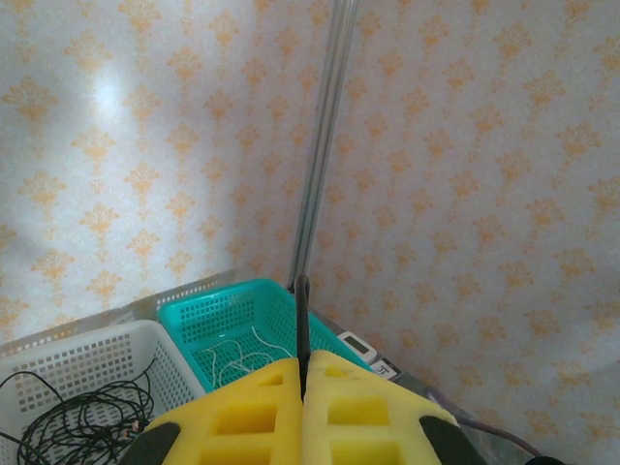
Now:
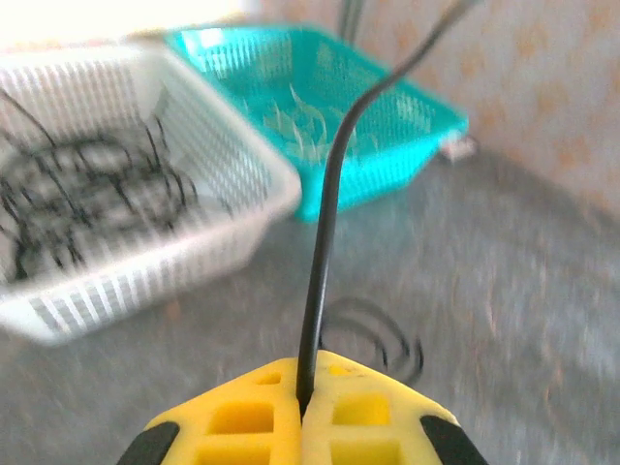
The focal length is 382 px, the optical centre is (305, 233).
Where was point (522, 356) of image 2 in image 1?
out of view
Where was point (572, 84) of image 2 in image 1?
[457, 328]
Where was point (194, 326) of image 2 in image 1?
out of view
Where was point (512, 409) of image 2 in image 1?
out of view
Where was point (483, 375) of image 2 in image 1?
out of view
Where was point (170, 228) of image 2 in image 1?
out of view
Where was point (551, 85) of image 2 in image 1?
[445, 327]
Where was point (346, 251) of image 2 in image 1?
out of view
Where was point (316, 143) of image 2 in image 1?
hidden
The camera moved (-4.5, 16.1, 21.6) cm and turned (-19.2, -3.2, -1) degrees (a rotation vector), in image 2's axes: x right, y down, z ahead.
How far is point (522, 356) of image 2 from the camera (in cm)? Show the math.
Same point in image 1: out of view, so can't triangulate
Depth by eye ≈ 35.9 cm
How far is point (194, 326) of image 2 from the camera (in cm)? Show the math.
Same point in image 1: out of view, so can't triangulate
Depth by eye ≈ 33.2 cm
